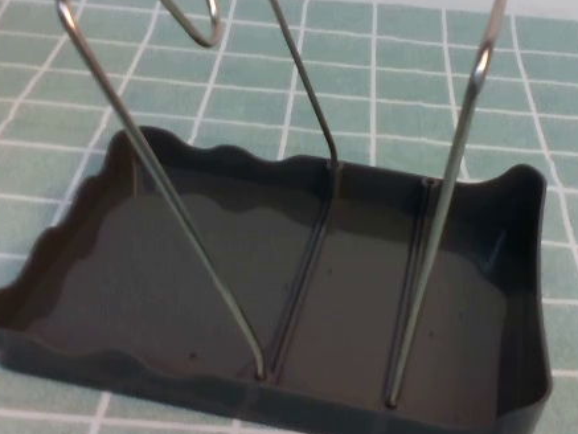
Under 200 mm from the camera, the rack located at (159, 279)? Write 1 for yes and 0 for no.
0
Under 200 mm from the camera, point (3, 69)? Write 1 for yes and 0 for no.
0
Under 1000 mm from the camera, point (93, 27)? Write 1 for yes and 0 for no.
1
Under 200 mm from the camera, point (176, 173)? Write 1 for yes and 0 for no.
0
Under 1100 mm from the camera, point (97, 105)? Write 1 for yes and 0 for no.
1
Under 1000 mm from the camera, point (545, 78)? Write 1 for yes and 0 for no.
1
Estimate the camera's range to point (74, 87). (in mm) Just the number.
478
Estimate, in the real 3D scene, the distance from the rack located at (159, 279) to point (3, 69). (in mm) Just the number.
208
